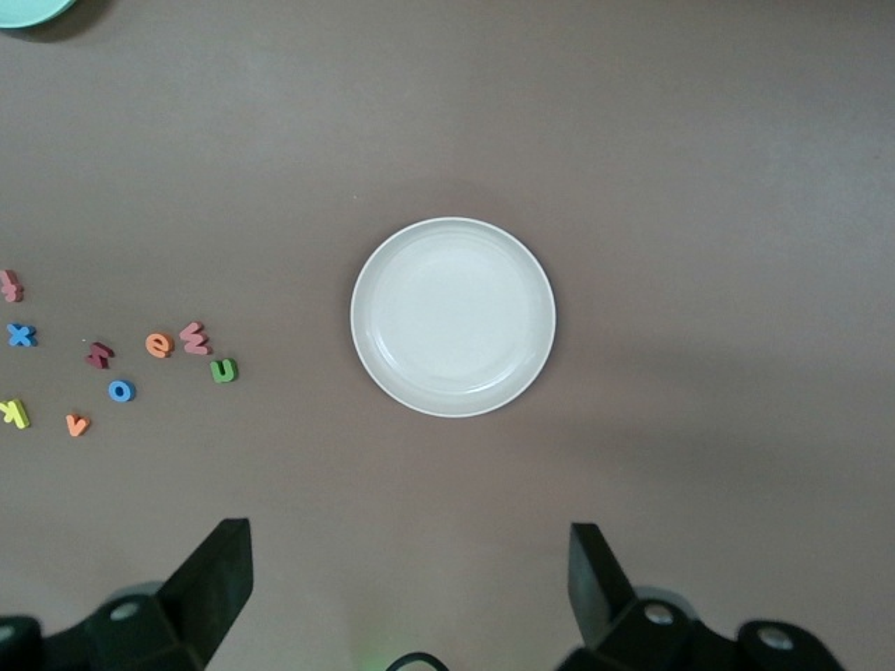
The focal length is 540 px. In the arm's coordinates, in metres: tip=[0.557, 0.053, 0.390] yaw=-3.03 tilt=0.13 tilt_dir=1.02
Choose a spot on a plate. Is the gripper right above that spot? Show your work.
Plate: pixel (452, 301)
Spot straight below the gripper: (467, 312)
Offset right in the picture ≈ -0.016 m
Offset up in the picture ≈ 0.012 m
Picture right, in the arm's axes = (cos(yaw), sin(yaw)) = (cos(-3.03), sin(-3.03)) = (-0.994, -0.111)
Picture up, in the arm's axes = (-sin(yaw), cos(yaw)) = (0.111, -0.994)
Move = offset right × picture right + offset up × picture up = -0.016 × (-0.994, -0.111) + 0.012 × (0.111, -0.994) = (0.017, -0.010) m
Goal = tip + move = (0.557, 0.053) + (0.017, -0.010) = (0.574, 0.043) m
Distance to move = √(0.017² + (-0.010)²) = 0.01972 m
Lined up (within 0.02 m)? 0.01972 < 0.02, so yes
